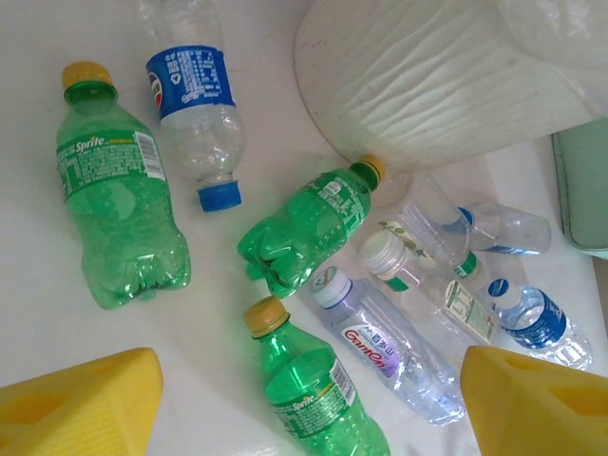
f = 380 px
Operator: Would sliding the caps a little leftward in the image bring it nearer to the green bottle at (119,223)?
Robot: Yes.
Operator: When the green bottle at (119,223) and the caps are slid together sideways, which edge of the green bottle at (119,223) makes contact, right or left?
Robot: Right.
